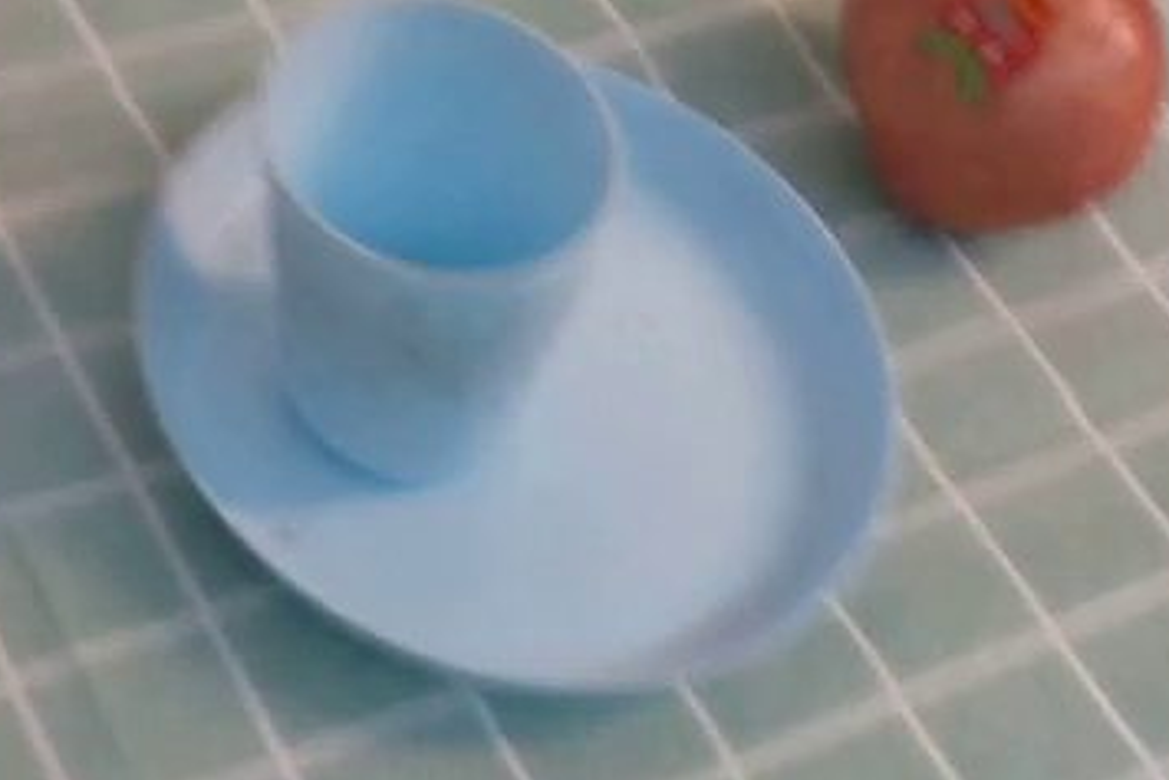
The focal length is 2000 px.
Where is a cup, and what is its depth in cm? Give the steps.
Location: (439, 143)
Edge pixels: (274, 250), (596, 225)
Span in pixels = √((596 − 274)² + (250 − 225)²) = 323 px
Actual span ≈ 7.0 cm
Depth = focal length × actual span ÷ span in pixels = 2000 × 7.0 ÷ 323 = 43.3 cm
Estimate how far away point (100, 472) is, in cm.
47.2
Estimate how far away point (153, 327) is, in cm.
46.9
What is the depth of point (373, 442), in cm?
46.3
